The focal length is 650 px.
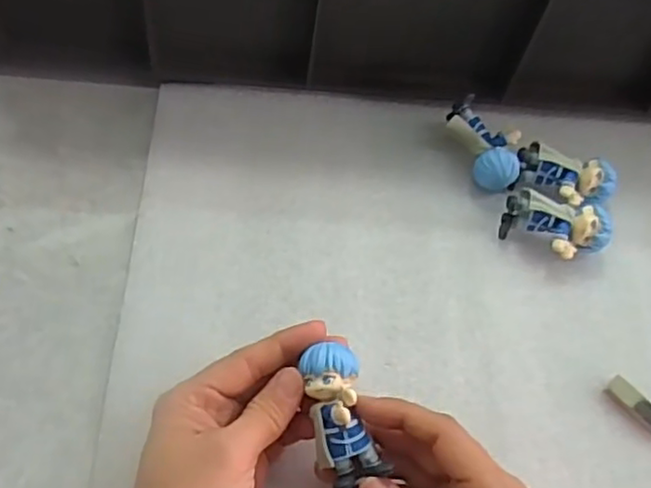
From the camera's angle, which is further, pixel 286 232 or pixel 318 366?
pixel 286 232

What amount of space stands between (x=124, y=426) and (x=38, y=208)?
0.487 ft

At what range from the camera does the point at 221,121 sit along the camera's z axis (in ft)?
1.397

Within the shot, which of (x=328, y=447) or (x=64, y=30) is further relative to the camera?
(x=64, y=30)

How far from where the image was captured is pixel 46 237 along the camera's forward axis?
37.3 centimetres

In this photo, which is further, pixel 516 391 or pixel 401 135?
pixel 401 135

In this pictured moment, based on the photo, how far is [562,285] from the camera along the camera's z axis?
40.2 cm

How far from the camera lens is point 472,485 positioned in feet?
0.882

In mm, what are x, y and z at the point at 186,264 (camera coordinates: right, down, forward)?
(-79, 11, 369)

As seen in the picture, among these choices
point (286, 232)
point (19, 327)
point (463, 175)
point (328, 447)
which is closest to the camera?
point (328, 447)

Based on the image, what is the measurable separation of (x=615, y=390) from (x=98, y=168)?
329 mm

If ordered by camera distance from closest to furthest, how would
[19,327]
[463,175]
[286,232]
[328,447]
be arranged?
[328,447], [19,327], [286,232], [463,175]

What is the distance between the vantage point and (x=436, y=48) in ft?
1.487

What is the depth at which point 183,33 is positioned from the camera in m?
0.411

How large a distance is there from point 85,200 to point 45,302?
0.072 metres

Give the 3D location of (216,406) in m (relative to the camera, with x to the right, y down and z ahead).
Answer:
(-0.049, 0.072, 0.288)

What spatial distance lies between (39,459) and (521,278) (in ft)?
0.935

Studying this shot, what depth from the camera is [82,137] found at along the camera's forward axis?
0.416 metres

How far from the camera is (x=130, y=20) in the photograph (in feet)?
1.317

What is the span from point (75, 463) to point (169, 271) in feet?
0.364

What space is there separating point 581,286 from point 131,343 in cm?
26.5

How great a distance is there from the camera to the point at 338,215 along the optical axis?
0.405 meters

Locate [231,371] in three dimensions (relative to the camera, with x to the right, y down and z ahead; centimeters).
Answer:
(-4.3, 5.8, 29.3)
